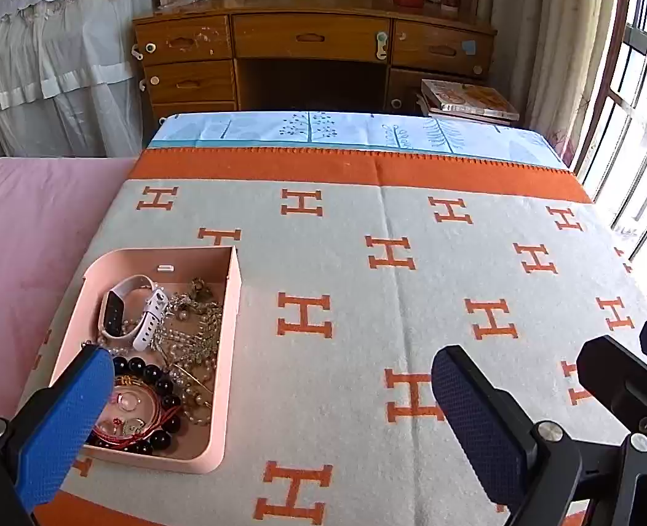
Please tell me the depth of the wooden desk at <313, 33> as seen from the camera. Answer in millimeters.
About 995 mm.
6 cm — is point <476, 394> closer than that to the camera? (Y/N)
N
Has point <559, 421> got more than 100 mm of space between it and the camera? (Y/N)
Y
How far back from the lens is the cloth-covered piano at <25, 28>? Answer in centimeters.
Somewhere near 84.5 cm.
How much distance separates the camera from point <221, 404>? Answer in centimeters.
23.7 cm from the camera.
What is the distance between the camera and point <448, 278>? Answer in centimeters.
35.5 cm.
